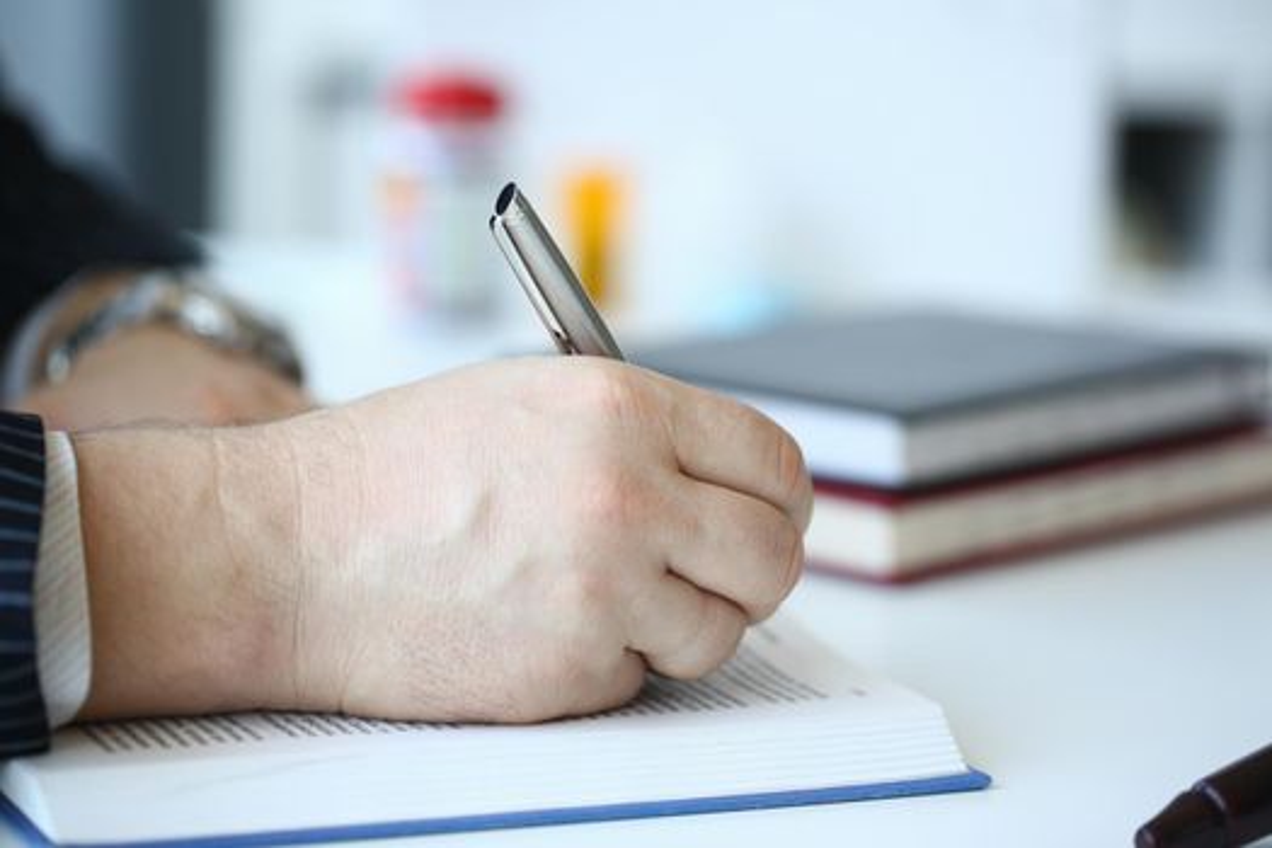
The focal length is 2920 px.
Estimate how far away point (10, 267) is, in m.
1.031
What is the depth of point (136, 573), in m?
0.658
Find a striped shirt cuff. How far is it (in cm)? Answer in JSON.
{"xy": [61, 589], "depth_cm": 64.9}
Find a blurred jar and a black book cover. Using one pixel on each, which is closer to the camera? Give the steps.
Blurred jar: pixel (444, 192), depth ≈ 127.7 cm
Black book cover: pixel (936, 359), depth ≈ 92.2 cm
Comparison: 92.2 < 127.7
Closer: black book cover
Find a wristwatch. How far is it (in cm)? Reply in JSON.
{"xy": [182, 316], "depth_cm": 94.4}
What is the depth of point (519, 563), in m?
0.663
